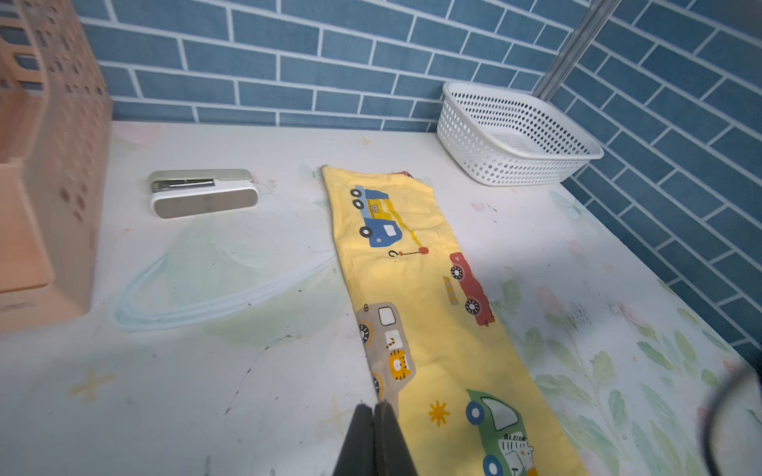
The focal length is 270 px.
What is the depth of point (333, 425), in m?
0.22
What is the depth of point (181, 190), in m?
0.28
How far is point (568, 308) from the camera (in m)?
0.39
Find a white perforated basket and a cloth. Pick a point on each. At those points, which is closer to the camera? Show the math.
White perforated basket: at (506, 149), depth ≈ 44.1 cm
Cloth: at (477, 420), depth ≈ 25.3 cm
Comparison: 25.3 < 44.1
Closer: cloth
